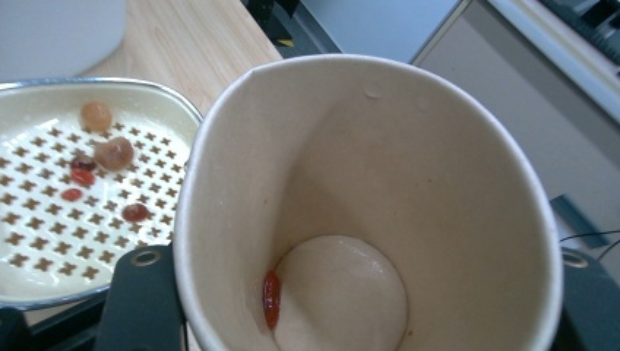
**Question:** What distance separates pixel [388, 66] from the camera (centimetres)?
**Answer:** The distance between the lens and pixel [388, 66] is 8.6 centimetres.

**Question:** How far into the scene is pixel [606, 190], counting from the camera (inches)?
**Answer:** Pixel [606, 190] is at a depth of 40.7 inches.

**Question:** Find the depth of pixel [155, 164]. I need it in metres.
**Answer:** The range from the camera to pixel [155, 164] is 0.227 metres.

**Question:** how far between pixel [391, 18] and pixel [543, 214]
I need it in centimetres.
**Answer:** From pixel [391, 18] to pixel [543, 214] it is 159.3 centimetres.

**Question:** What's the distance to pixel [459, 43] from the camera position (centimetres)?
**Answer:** Relative to the camera, pixel [459, 43] sits at a depth of 126.5 centimetres.

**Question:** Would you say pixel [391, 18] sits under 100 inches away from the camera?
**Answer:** Yes.

